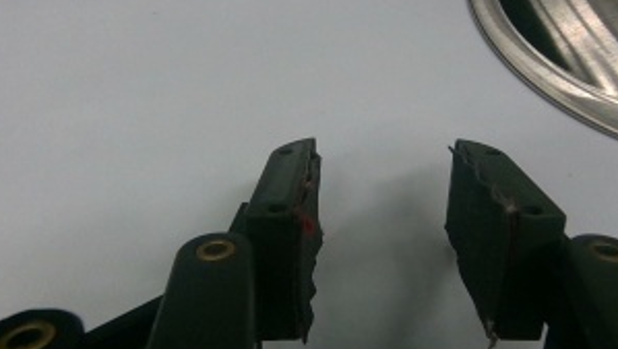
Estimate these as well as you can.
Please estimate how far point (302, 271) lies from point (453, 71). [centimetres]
9.5 cm
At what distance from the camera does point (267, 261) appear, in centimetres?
7.0 cm
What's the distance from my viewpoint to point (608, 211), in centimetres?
10.8 cm
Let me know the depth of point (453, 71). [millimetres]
139 mm
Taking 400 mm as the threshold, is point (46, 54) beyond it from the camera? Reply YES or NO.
NO
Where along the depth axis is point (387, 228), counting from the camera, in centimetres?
11.5 cm
